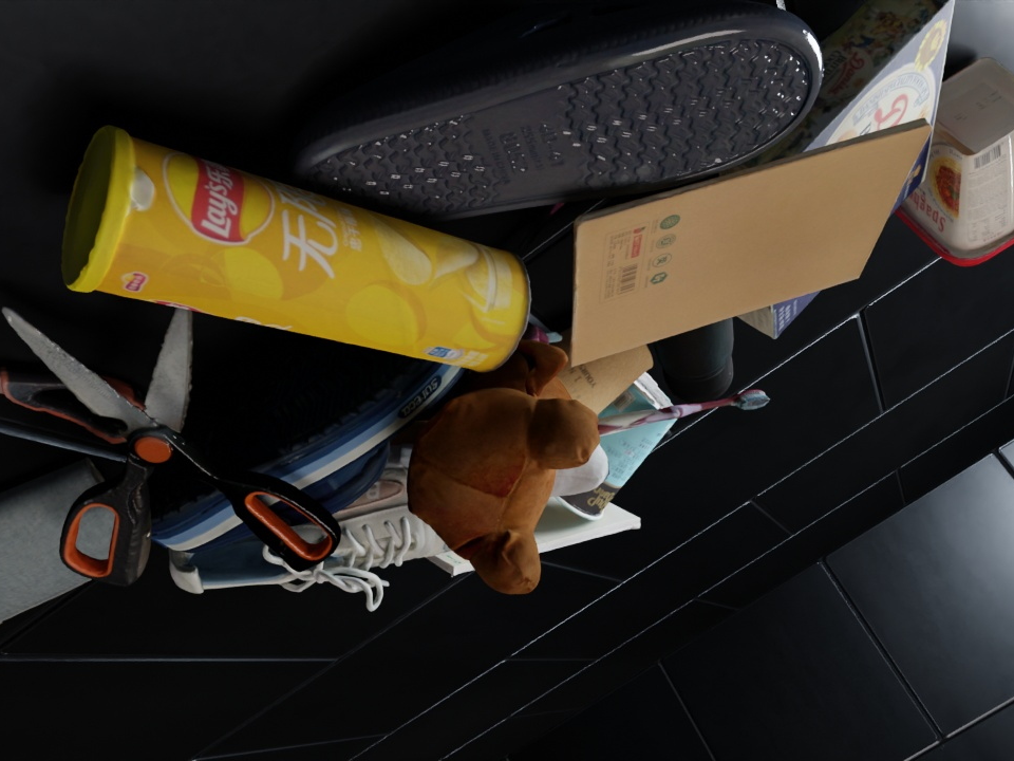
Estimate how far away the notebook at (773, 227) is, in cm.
57.2
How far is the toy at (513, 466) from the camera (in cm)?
60.7
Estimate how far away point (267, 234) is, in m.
0.43
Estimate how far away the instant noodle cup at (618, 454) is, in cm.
87.0
